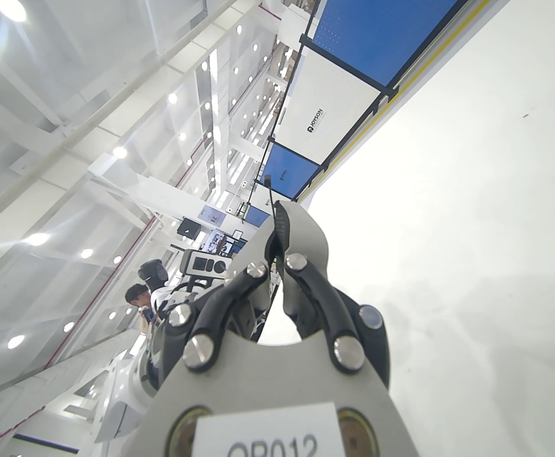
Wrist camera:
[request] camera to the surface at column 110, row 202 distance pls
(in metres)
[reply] 5.374 metres, roughly.
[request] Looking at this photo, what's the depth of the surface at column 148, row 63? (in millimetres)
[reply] Approximately 5452 millimetres.
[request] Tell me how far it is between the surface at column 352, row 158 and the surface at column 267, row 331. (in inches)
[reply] My estimate is 20.7 inches.
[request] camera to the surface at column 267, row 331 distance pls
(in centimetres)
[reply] It's roughly 52.9 centimetres from the lens.
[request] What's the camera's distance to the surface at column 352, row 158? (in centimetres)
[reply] Estimated at 53.0 centimetres.
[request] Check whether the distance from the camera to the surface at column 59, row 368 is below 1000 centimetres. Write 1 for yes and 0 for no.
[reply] 1
